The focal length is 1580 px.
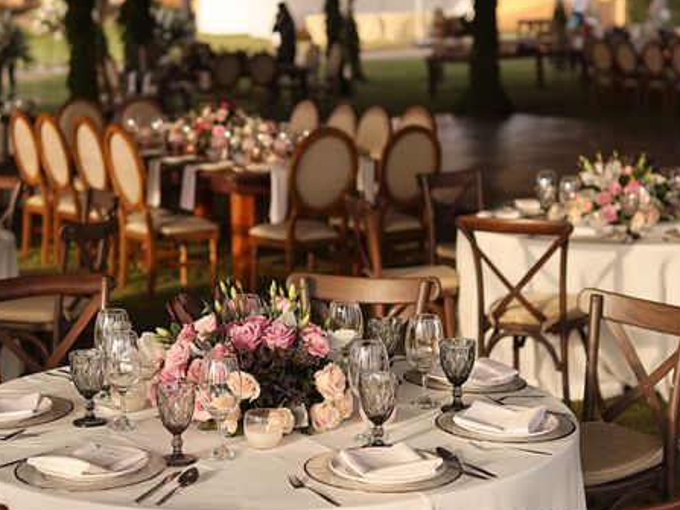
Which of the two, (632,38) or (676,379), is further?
(632,38)

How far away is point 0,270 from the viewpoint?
6437 mm

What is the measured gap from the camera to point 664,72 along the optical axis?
18.0 m

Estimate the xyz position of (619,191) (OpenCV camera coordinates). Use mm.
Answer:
(1121, -256, 6392)

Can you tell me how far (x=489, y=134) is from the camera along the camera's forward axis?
52.6ft

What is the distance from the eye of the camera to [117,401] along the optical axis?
11.3 feet

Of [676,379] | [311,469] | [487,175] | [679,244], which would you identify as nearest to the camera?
[311,469]

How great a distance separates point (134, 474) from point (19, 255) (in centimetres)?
726

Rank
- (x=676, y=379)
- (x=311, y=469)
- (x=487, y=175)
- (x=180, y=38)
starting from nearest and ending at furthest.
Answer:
(x=311, y=469) → (x=676, y=379) → (x=487, y=175) → (x=180, y=38)

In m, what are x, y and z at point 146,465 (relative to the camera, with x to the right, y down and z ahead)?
(-0.39, 0.42, 3.16)

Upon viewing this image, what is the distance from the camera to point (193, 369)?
10.9 ft

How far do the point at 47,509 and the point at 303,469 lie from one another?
515 mm

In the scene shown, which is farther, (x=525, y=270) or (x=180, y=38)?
(x=180, y=38)

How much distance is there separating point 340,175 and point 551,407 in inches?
192

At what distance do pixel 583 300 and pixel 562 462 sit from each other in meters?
1.21

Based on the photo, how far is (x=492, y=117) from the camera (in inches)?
704

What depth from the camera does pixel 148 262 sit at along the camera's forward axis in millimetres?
8470

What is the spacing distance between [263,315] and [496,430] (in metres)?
0.57

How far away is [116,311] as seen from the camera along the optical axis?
371 cm

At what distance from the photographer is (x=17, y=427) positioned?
3.49 metres

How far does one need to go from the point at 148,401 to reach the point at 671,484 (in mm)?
1444

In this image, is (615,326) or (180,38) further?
(180,38)

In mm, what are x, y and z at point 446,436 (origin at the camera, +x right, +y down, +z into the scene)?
(228, 389, 3418)
